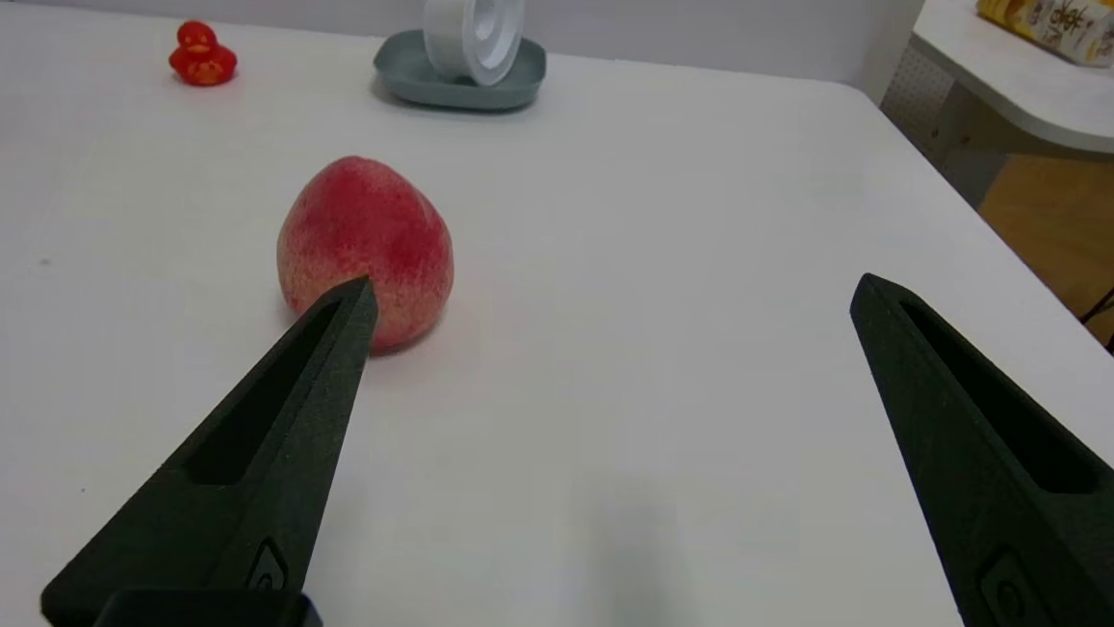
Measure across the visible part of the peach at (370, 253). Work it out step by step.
Actual size ≈ 6.9 cm
Edge pixels: (290, 211), (448, 295)
Size in the image = √((448 − 290)² + (295 − 211)²) = 179 px
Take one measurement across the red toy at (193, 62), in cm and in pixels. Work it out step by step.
Actual size ≈ 3.9 cm
Edge pixels: (179, 76), (217, 42)
Size in the image = √((217 − 179)² + (76 − 42)²) = 51 px
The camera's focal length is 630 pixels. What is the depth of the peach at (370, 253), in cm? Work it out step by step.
Distance from the camera = focal length × actual size / size in the image = 630 × 6.9 / 179 = 24.3 cm
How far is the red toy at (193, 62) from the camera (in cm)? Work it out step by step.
Distance from the camera = focal length × actual size / size in the image = 630 × 3.9 / 51 = 48.2 cm
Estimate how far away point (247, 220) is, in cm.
34.4
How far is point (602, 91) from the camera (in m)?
0.538
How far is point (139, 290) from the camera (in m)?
0.293
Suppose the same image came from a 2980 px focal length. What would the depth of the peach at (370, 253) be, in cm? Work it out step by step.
Distance from the camera = focal length × actual size / size in the image = 2980 × 6.9 / 179 = 114.9 cm
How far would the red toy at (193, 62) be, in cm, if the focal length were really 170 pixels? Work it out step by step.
Distance from the camera = focal length × actual size / size in the image = 170 × 3.9 / 51 = 13.0 cm
